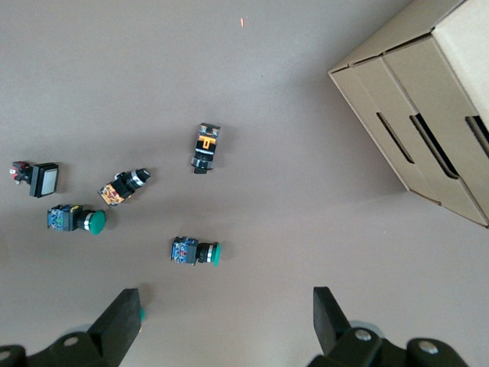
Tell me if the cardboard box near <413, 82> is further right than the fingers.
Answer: Yes.
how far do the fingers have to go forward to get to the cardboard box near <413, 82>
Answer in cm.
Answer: 11.8
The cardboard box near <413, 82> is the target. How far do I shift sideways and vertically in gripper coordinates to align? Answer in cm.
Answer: right: 16.4; up: 14.0
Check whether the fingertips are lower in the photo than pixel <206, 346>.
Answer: No.
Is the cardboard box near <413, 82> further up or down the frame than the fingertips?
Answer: Up.
